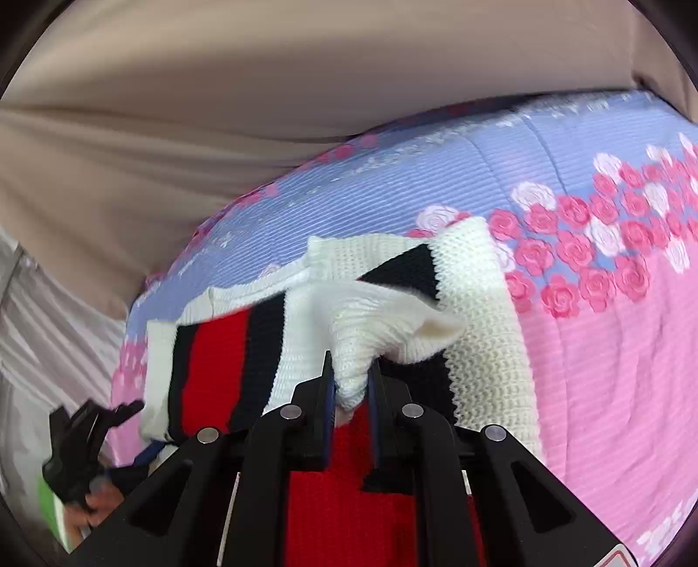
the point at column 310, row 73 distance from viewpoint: 9.7 inches.
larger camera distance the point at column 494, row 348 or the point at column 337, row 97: The point at column 337, row 97.
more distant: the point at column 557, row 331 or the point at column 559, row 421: The point at column 557, row 331.
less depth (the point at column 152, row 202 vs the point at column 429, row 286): The point at column 429, row 286.
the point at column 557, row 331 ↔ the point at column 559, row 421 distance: 2.3 inches.
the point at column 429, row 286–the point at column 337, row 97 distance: 11.4 inches.
